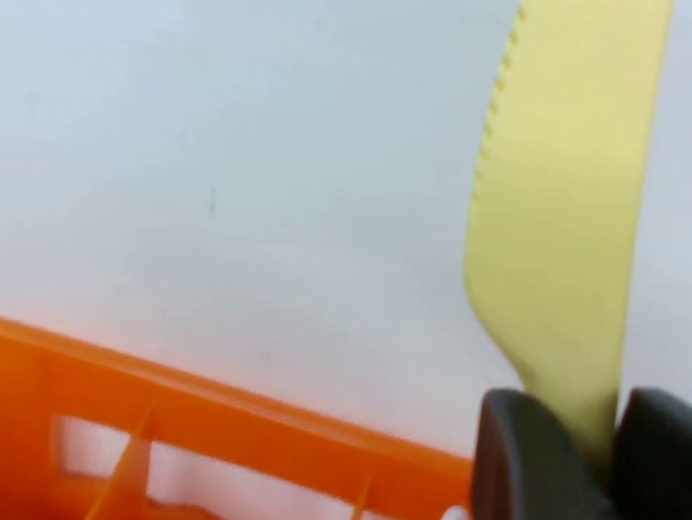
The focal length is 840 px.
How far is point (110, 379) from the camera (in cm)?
25.4
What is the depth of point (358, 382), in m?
0.254
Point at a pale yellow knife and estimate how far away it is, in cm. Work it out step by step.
Pixel: (557, 191)
Edge pixels: (482, 146), (642, 170)
Apparent size = sqrt((642 - 482)^2 + (170 - 146)^2) = 162 px
Real size ≈ 2.1 cm
Distance from the camera = focal length * real size / apparent size = 840 * 2.1 / 162 = 10.9 cm
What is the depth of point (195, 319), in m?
0.262
